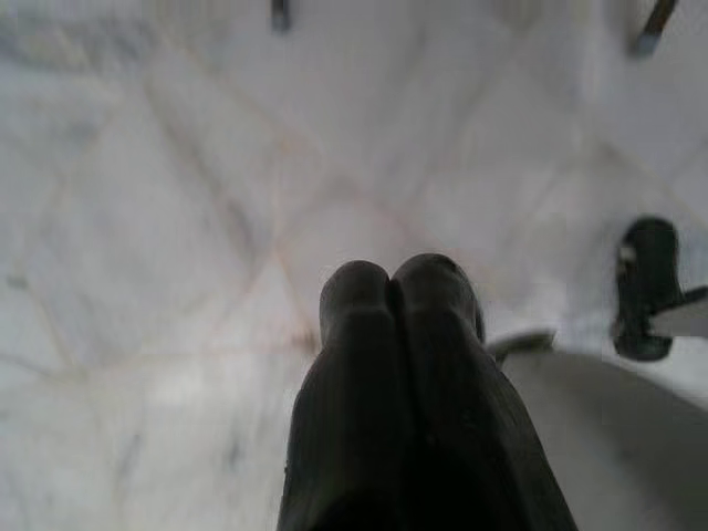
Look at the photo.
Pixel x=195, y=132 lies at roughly 62.2 centimetres from the camera.
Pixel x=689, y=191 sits 58.1 centimetres from the camera.
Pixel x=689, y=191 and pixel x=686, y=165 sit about 3.5 centimetres from each other.
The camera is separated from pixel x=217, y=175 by 62.2 centimetres.
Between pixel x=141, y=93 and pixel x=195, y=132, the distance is 9.4 centimetres.
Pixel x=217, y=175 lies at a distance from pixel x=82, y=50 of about 25.9 centimetres.
